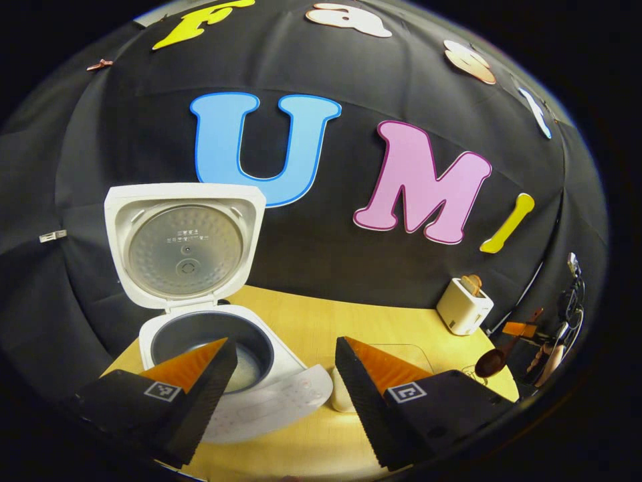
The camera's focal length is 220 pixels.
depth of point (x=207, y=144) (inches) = 14.9
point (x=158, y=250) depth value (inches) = 9.4
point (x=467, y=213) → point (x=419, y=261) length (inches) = 8.5
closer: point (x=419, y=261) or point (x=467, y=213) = point (x=467, y=213)
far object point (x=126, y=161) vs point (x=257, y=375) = point (x=126, y=161)
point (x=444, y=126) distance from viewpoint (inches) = 14.7
